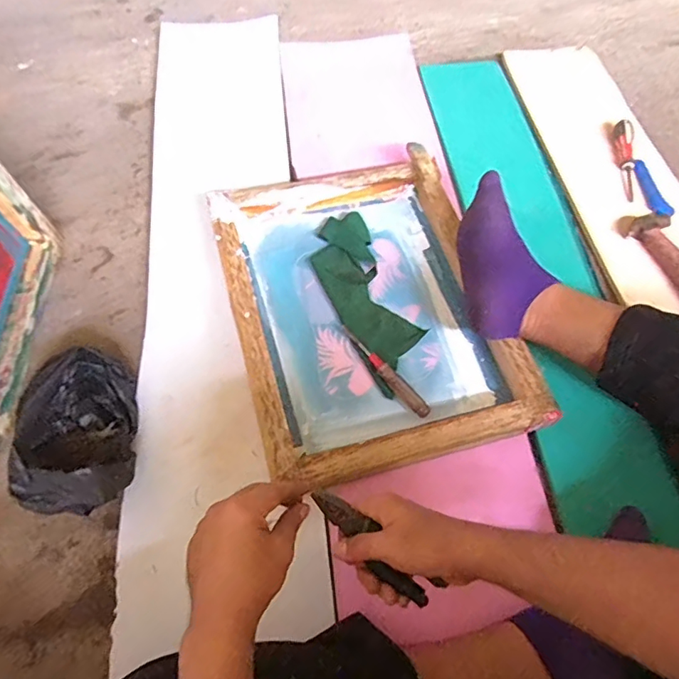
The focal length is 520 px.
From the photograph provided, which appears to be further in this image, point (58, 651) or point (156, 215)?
point (156, 215)

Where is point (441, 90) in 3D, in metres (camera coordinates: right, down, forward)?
(0.188, -0.459, 0.957)

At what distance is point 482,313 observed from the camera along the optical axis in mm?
719

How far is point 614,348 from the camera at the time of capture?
0.606 metres

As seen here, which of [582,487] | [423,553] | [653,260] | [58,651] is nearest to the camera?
[423,553]

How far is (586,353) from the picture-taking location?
628 millimetres

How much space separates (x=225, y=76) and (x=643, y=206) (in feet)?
2.485

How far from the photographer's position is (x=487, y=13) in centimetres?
105.0

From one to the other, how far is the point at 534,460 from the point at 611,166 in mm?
542

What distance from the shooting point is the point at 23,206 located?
726 millimetres

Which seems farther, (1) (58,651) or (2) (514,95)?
(2) (514,95)

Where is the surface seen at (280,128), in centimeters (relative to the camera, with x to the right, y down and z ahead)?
(-10.6, -37.6, 92.5)

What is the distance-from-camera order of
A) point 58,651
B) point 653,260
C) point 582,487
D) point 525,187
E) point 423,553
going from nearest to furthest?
point 423,553 < point 58,651 < point 582,487 < point 653,260 < point 525,187

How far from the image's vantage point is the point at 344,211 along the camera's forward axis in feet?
2.739

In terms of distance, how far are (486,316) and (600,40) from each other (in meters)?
0.741

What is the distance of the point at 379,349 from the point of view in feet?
2.423

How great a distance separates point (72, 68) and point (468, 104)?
0.760 metres

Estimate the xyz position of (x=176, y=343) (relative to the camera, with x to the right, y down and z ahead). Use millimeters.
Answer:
(-225, 5, 717)

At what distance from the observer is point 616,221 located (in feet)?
2.670

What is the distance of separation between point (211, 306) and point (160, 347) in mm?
90

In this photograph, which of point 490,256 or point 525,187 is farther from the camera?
point 525,187

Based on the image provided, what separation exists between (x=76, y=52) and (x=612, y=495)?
1.207 meters

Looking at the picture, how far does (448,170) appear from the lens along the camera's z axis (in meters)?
0.882
